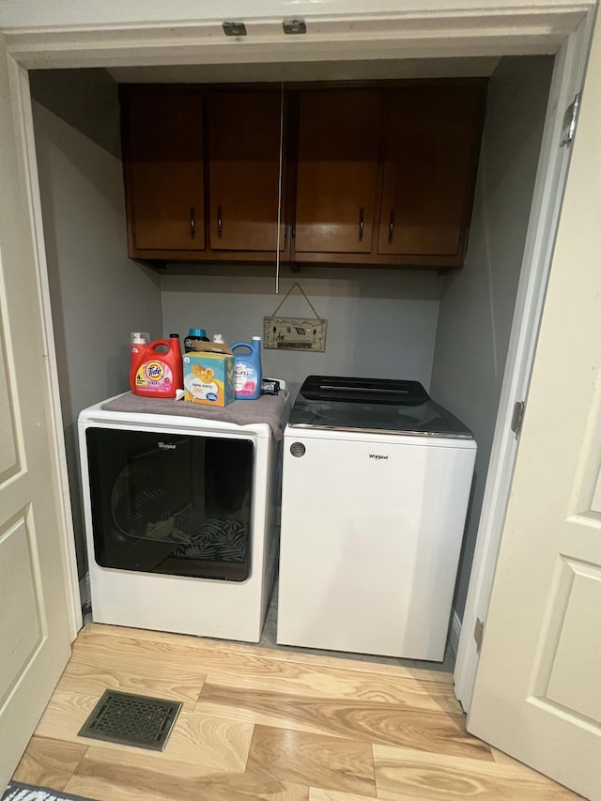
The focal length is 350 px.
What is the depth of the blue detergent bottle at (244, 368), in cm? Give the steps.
Endpoints: (252, 337), (253, 399)
Physical span ≈ 25.1 cm
Span in pixels = √((253 − 252)² + (399 − 337)²) = 62 px
Distance from the camera = focal length × physical span / span in pixels = 350 × 25.1 / 62 = 141.7 cm
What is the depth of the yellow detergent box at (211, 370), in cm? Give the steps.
Endpoints: (208, 341), (208, 405)
Physical span ≈ 23.6 cm
Span in pixels = 405 − 341 = 64 px
Distance from the camera = focal length × physical span / span in pixels = 350 × 23.6 / 64 = 129.1 cm
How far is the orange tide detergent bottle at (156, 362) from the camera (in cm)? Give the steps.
Endpoints: (172, 334), (172, 398)
Physical span ≈ 25.3 cm
Span in pixels = 398 − 334 = 64 px
Distance from the camera = focal length × physical span / span in pixels = 350 × 25.3 / 64 = 138.4 cm
